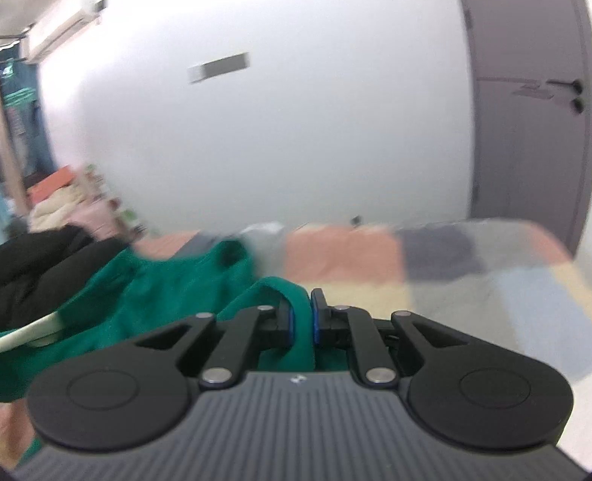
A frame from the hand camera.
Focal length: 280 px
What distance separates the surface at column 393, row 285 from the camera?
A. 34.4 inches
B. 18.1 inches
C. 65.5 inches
B.
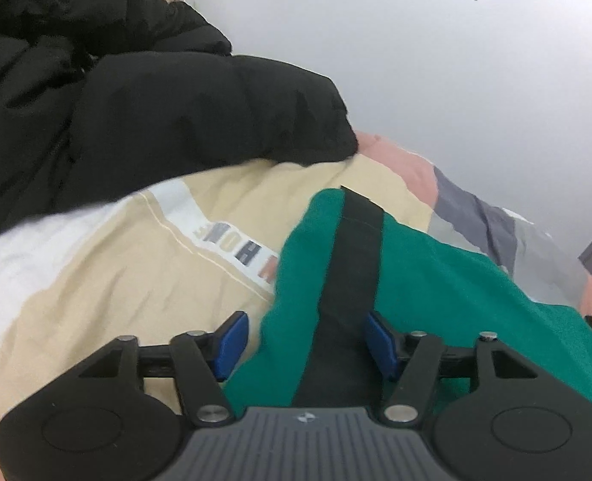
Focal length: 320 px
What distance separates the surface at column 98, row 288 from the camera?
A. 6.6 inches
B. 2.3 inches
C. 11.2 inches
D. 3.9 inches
A.
